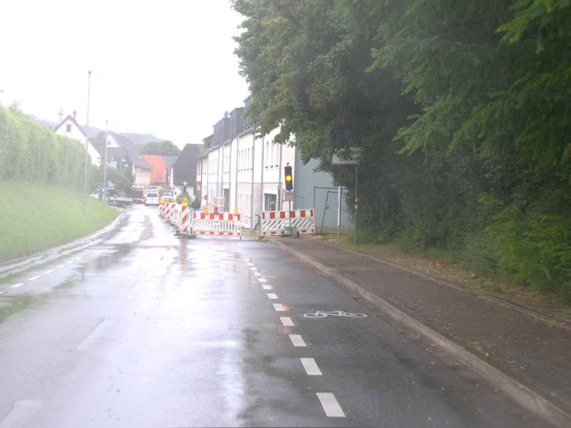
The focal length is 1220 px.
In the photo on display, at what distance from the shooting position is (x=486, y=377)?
34.3 ft

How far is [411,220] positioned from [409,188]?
4.70 feet

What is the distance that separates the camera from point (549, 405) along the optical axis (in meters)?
8.37

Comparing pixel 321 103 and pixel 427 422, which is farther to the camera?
pixel 321 103

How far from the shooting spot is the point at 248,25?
39201mm

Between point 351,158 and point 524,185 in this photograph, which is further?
point 351,158

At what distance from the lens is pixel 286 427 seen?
8.03m

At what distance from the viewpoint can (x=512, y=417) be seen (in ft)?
28.5

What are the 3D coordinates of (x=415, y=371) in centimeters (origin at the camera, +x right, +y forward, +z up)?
(113, 1070, -136)

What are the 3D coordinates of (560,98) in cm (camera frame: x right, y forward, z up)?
(306, 1365, 127)

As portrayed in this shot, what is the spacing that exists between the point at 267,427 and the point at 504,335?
519 centimetres

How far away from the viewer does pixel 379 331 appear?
13.8 meters

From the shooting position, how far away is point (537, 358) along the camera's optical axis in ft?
35.4

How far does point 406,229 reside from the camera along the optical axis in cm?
3710

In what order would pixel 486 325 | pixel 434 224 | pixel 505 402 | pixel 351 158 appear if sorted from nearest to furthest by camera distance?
pixel 505 402, pixel 486 325, pixel 434 224, pixel 351 158

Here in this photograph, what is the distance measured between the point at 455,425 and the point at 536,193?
38.0 feet

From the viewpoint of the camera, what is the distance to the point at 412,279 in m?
21.7

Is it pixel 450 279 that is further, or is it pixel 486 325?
pixel 450 279

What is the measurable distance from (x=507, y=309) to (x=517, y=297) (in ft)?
5.50

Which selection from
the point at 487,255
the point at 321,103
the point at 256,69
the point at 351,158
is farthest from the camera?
the point at 256,69

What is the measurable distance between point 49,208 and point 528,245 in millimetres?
35015

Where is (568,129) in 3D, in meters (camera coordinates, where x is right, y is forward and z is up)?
(3.20, 13.86, 0.95)

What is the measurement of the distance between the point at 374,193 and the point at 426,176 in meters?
11.1
